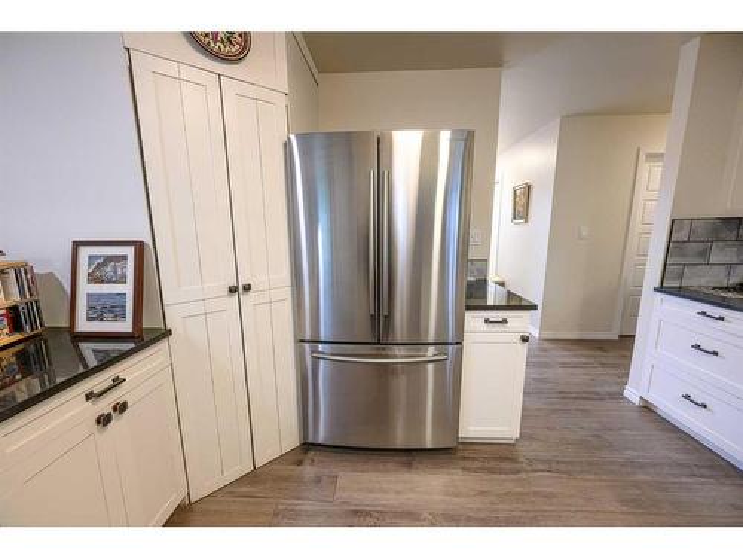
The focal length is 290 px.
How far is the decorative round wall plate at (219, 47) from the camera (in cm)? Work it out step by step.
Edges: (188, 33), (251, 34)
True span ≈ 26.9 cm
Span in pixels = √((251 − 188)² + (34 − 33)²) = 63 px
Distance from the camera = focal length × true span ÷ span in pixels = 290 × 26.9 ÷ 63 = 123.8 cm
